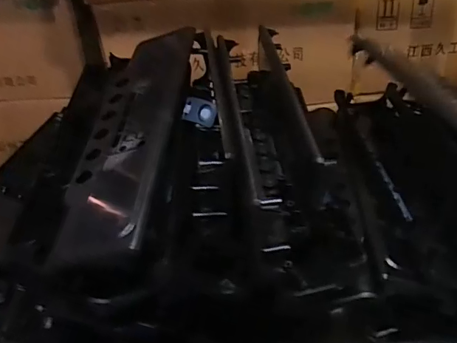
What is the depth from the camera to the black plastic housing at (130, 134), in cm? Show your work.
Opposite edges: (157, 36), (89, 269)
Real size parallel to the image plane ≈ 17.5 cm
Size in pixels = √((157 - 89)² + (269 - 36)²) = 243 px
Focal length ≈ 460 px
Depth = focal length · real size / size in pixels = 460 · 17.5 / 243 = 33.1 cm
